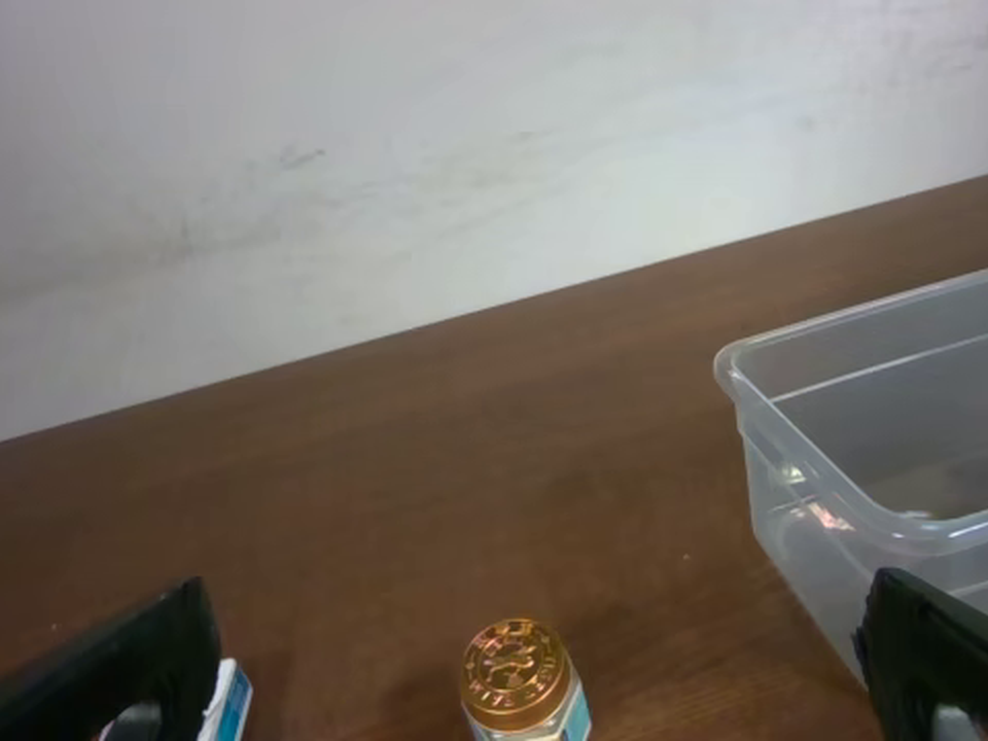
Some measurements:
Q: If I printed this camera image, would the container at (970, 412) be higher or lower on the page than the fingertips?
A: Higher
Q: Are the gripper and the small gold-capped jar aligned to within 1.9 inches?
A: No
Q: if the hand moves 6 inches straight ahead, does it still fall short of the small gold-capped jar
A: No
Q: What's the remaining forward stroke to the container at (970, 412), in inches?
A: 8.8 inches
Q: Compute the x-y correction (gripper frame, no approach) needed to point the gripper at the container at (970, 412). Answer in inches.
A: Right by 8.5 inches; down by 3.8 inches
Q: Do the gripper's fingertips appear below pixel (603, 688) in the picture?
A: No
